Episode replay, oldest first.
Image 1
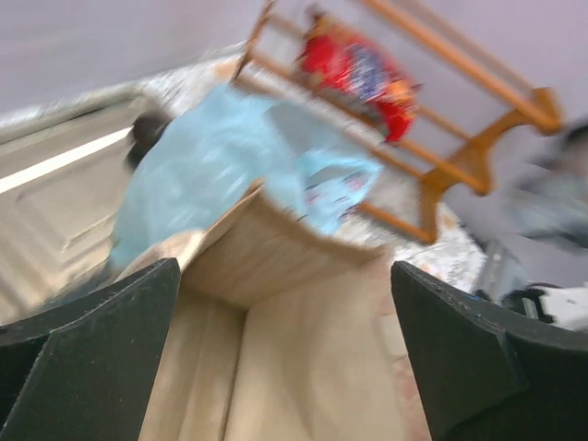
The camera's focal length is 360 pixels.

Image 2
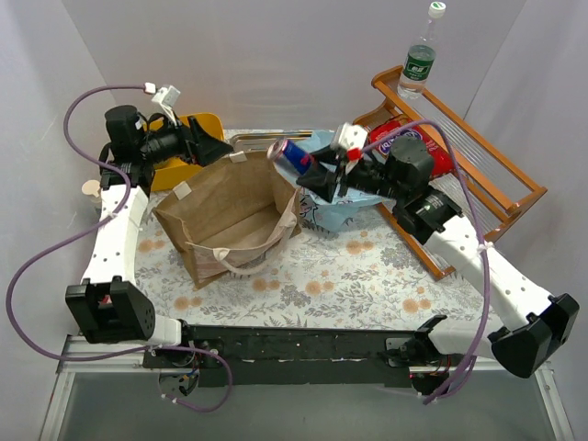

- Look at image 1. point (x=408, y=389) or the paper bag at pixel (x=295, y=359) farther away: the paper bag at pixel (x=295, y=359)
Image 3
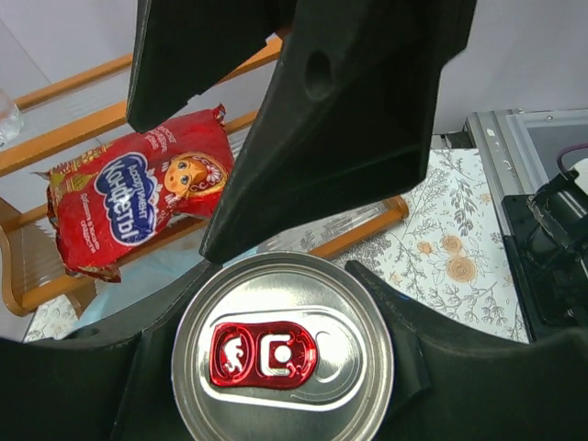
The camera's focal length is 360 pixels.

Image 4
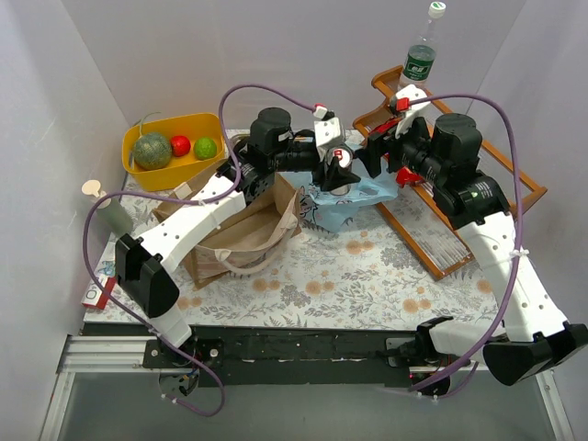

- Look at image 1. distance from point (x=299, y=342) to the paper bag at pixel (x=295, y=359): 20 mm
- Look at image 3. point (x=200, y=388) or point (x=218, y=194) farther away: point (x=218, y=194)
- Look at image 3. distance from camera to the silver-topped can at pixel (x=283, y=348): 84 mm
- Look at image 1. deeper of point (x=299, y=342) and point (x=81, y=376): point (x=299, y=342)
